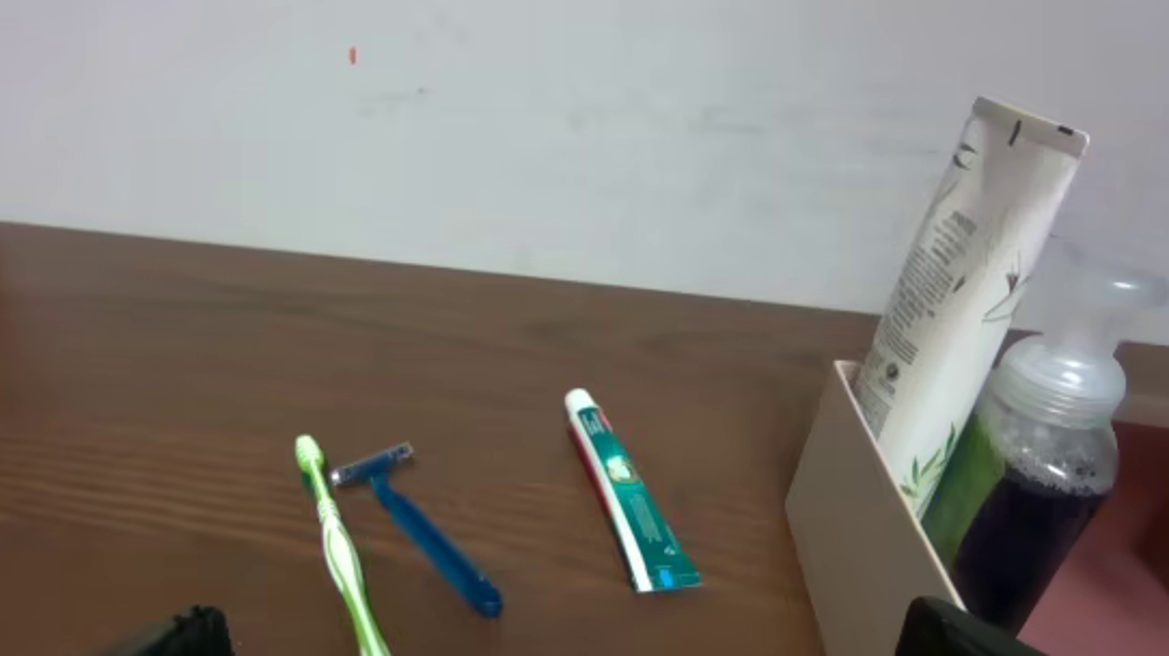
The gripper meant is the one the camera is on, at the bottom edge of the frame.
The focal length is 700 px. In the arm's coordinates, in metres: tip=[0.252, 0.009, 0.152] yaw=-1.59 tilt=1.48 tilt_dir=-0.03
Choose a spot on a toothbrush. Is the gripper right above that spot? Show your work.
Toothbrush: at (354, 605)
Where the gripper would land: below the image
Offset right in the image: about -0.064 m
Offset up in the image: about 0.135 m
Image right, in the arm's axes = (cos(yaw), sin(yaw)) = (cos(-1.59), sin(-1.59)) = (-0.019, -1.000)
Image up, in the arm's axes = (-sin(yaw), cos(yaw)) = (1.000, -0.019)
Move = offset right * image right + offset up * image up = -0.064 * (-0.019, -1.000) + 0.135 * (1.000, -0.019) = (0.136, 0.061) m
Target = tip + move = (0.252, 0.009) + (0.136, 0.061) = (0.388, 0.070) m
Length of the move = sqrt(0.136^2 + 0.061^2) = 0.149 m
Lined up (within 0.02 m)? 0.149 >= 0.02, so no
